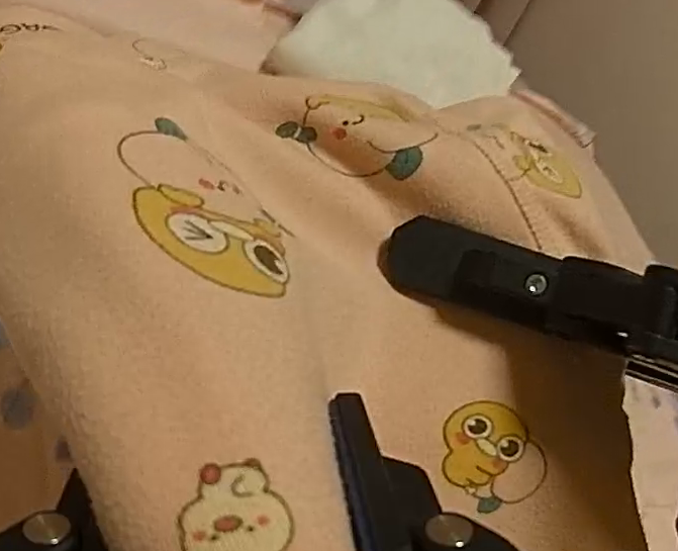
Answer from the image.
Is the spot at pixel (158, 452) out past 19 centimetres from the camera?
No.
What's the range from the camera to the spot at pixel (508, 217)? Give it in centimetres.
Approximately 15.9 centimetres.
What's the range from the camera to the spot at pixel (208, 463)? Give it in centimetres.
Approximately 7.6 centimetres.
